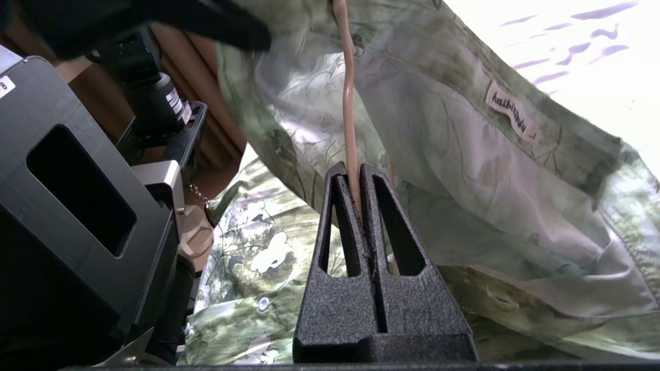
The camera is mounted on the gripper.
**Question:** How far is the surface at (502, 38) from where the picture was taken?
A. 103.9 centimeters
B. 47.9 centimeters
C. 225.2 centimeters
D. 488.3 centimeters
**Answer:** B

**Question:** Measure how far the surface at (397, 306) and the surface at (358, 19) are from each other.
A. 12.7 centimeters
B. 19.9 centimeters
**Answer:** A

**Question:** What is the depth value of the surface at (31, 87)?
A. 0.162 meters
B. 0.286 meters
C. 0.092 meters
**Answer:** B

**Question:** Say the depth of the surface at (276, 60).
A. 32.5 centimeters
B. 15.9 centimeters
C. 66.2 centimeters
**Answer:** B

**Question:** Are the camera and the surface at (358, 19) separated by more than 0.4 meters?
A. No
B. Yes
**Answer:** A

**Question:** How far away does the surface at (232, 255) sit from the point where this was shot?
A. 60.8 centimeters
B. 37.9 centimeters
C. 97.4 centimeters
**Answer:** B

